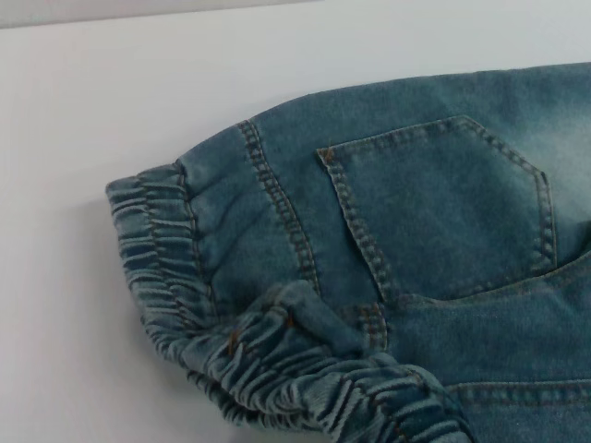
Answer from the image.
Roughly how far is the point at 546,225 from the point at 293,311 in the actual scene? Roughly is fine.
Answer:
Approximately 7 in.
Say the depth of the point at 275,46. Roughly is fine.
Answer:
Approximately 16 in.
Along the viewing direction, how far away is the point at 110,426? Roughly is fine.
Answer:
Approximately 11 in.
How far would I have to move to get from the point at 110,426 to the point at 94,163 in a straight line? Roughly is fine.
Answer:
Approximately 6 in.
